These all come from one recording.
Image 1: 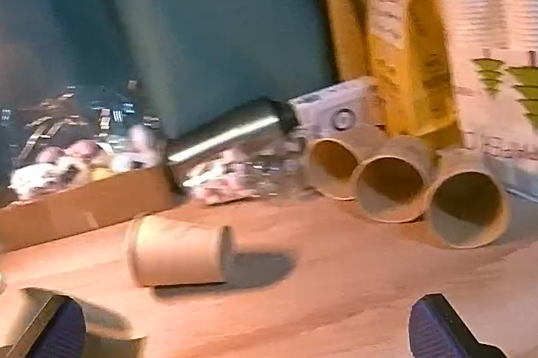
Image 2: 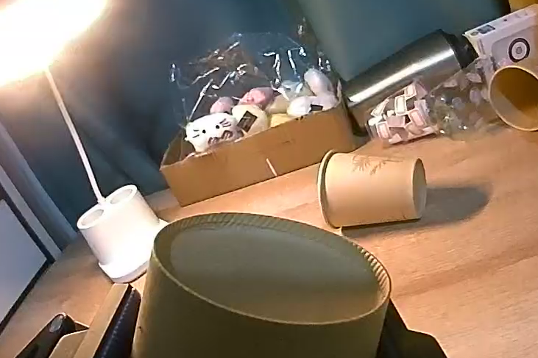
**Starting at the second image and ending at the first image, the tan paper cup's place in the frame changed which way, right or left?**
Left.

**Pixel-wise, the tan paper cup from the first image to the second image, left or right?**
Right.

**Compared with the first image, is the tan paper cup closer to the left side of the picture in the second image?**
No.

